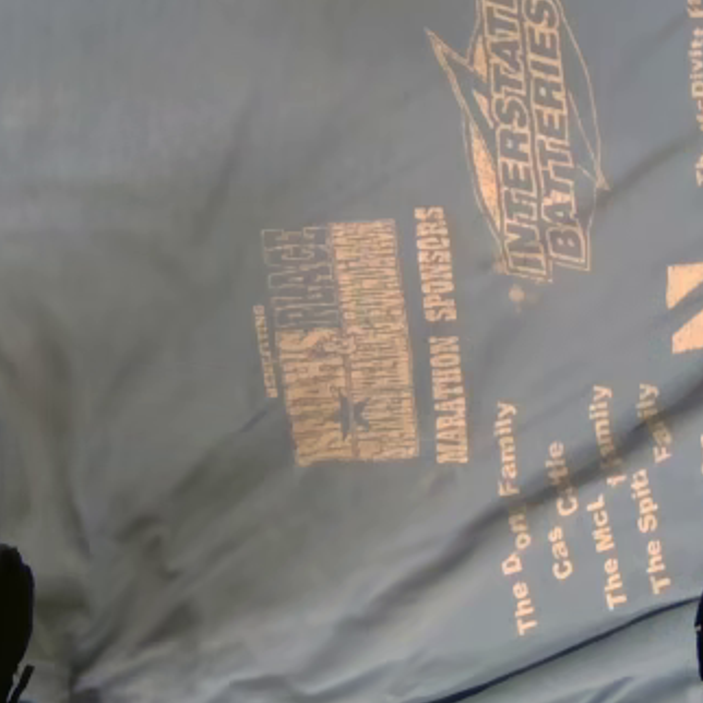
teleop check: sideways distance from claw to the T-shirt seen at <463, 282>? right: 0.035 metres
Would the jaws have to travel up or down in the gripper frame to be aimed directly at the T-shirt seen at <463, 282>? down
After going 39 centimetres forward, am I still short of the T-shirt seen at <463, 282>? no
